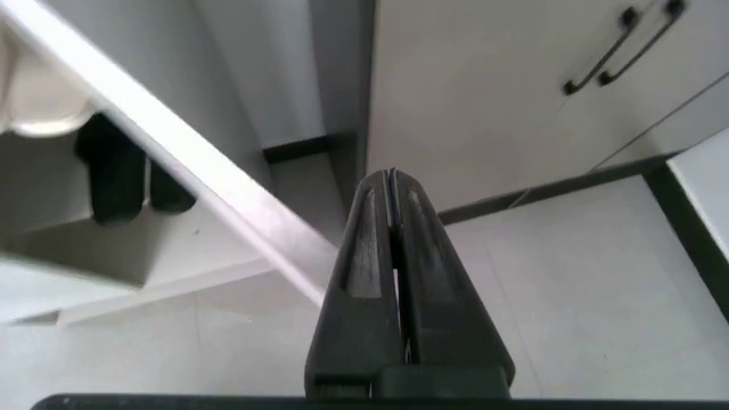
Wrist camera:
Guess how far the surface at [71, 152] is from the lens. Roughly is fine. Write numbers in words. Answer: Sixty-two centimetres.
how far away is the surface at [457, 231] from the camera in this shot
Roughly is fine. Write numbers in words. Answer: Ninety-eight centimetres.
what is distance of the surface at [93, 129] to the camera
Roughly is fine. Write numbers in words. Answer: Fifty-nine centimetres.
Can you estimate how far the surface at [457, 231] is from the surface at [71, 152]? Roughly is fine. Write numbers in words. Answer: Eighty-three centimetres.
